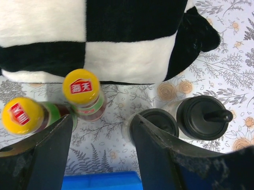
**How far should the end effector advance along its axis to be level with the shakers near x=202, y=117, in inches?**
Approximately 1.7 inches.

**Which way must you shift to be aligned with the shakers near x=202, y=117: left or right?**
Right, I think.

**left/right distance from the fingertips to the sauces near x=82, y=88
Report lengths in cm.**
It's 1.7 centimeters to the left.

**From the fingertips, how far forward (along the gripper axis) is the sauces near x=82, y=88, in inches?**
0.7 inches or so.

